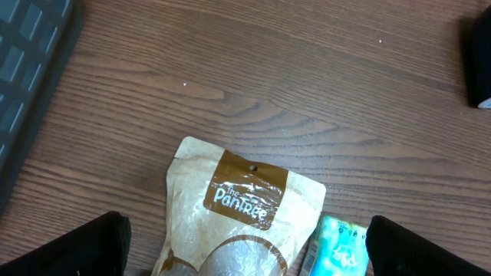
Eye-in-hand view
Suppose the small teal packet @ (336, 257) gets nudged to the right in the picture; would it end up more centred? Answer: no
If someone said the small teal packet @ (336, 257) is to the right of the brown Pantree pouch in this photo, would they be wrong? Answer: no
